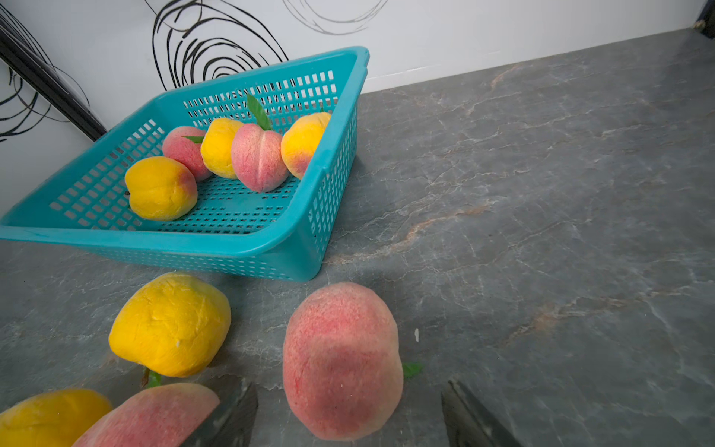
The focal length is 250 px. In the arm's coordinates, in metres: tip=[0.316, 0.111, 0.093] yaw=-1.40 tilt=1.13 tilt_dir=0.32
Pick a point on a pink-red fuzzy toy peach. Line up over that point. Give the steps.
Pink-red fuzzy toy peach: at (341, 356)
Where the gripper would land: (385, 382)
Offset right in the picture ≈ -0.019 m
Offset up in the picture ≈ 0.009 m
Picture right, in the arm's axes = (cos(yaw), sin(yaw)) = (cos(-1.40), sin(-1.40)) = (0.170, -0.985)
Picture up, in the arm's axes = (-sin(yaw), cos(yaw)) = (0.985, 0.170)
Move = offset right × picture right + offset up × picture up = -0.019 × (0.170, -0.985) + 0.009 × (0.985, 0.170) = (0.006, 0.020) m
Goal = tip + move = (0.316, 0.111) + (0.006, 0.020) = (0.322, 0.131) m
Distance to move = √(0.006² + 0.020²) = 0.021 m
Lined up before the move (within 0.02 m)? 0.021 ≥ 0.02, so no
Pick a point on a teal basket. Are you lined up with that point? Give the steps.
Teal basket: at (284, 225)
Where the gripper would land: (385, 382)
Offset right in the picture ≈ -0.041 m
Offset up in the picture ≈ 0.064 m
Picture right, in the arm's axes = (cos(yaw), sin(yaw)) = (cos(-1.40), sin(-1.40)) = (0.170, -0.985)
Picture up, in the arm's axes = (-sin(yaw), cos(yaw)) = (0.985, 0.170)
Move = offset right × picture right + offset up × picture up = -0.041 × (0.170, -0.985) + 0.064 × (0.985, 0.170) = (0.056, 0.051) m
Goal = tip + move = (0.316, 0.111) + (0.056, 0.051) = (0.372, 0.162) m
Distance to move = √(0.056² + 0.051²) = 0.076 m
Lined up (within 0.02 m)? 0.076 ≥ 0.02, so no
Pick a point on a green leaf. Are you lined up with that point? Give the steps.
Green leaf: at (259, 120)
Where the gripper would land: (385, 382)
Offset right in the picture ≈ -0.130 m
Offset up in the picture ≈ 0.254 m
Picture right, in the arm's axes = (cos(yaw), sin(yaw)) = (cos(-1.40), sin(-1.40)) = (0.170, -0.985)
Picture up, in the arm's axes = (-sin(yaw), cos(yaw)) = (0.985, 0.170)
Move = offset right × picture right + offset up × picture up = -0.130 × (0.170, -0.985) + 0.254 × (0.985, 0.170) = (0.228, 0.171) m
Goal = tip + move = (0.316, 0.111) + (0.228, 0.171) = (0.544, 0.282) m
Distance to move = √(0.228² + 0.171²) = 0.285 m
Lined up (within 0.02 m)? 0.285 ≥ 0.02, so no
